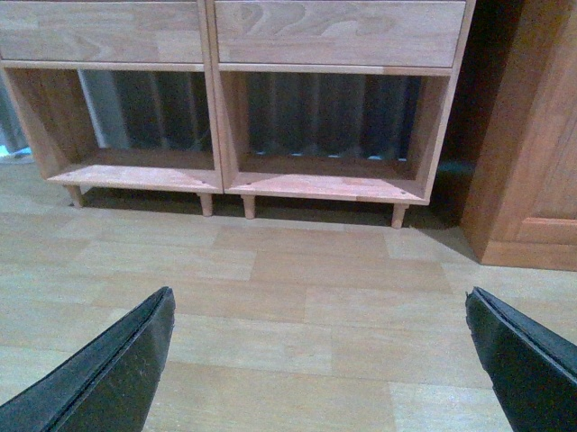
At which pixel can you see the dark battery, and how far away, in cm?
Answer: I can't find the dark battery in this picture.
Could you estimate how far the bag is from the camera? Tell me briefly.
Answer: I don't see any bag in this image.
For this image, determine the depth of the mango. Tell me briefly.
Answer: No mango in view, so I can't say.
